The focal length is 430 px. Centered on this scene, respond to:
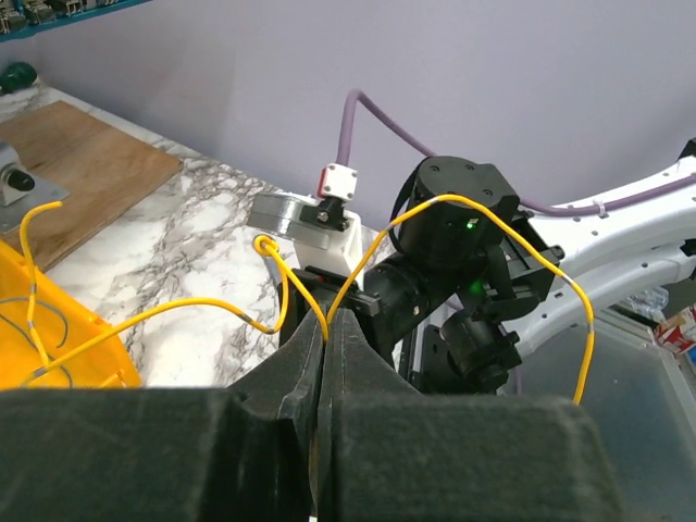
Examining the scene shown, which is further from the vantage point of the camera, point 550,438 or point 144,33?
point 144,33

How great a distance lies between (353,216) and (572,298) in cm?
29.4

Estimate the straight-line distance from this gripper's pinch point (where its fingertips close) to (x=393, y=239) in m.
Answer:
0.182

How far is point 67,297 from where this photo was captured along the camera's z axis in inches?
14.97

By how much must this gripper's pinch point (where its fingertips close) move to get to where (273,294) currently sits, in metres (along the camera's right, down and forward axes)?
(-0.099, 0.019, 0.430)

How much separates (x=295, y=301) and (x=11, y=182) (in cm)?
42.9

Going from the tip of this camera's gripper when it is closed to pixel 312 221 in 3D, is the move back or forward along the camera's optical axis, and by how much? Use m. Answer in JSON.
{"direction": "forward", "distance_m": 0.098}

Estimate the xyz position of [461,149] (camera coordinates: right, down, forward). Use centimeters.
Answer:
(17.4, -18.4, 67.0)

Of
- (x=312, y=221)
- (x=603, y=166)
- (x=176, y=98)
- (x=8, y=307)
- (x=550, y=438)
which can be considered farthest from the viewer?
(x=176, y=98)

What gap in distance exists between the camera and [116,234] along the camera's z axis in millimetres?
552

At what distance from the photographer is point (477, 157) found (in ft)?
2.206

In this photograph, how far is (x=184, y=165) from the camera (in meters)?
0.696

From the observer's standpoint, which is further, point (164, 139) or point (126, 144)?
point (164, 139)

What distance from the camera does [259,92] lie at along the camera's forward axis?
0.678 meters

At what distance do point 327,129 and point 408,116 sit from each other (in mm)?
133

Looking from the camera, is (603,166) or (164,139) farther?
(164,139)

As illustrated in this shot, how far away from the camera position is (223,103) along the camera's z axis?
702mm

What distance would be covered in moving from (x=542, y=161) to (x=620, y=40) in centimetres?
17.9

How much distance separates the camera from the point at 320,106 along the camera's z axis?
2.208ft

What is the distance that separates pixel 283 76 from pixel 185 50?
160mm

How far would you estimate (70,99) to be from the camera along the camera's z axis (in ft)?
2.310

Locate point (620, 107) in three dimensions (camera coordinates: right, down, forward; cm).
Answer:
(37.3, -22.0, 58.3)

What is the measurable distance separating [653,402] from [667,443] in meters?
0.074

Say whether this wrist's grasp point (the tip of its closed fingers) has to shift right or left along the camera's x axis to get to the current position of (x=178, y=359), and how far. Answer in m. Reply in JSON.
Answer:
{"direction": "left", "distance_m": 0.183}

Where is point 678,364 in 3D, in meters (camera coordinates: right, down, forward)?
(0.640, 0.193, 0.823)

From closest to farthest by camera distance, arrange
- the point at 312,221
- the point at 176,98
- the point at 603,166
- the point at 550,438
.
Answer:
1. the point at 550,438
2. the point at 312,221
3. the point at 603,166
4. the point at 176,98

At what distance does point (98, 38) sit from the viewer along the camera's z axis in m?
0.675
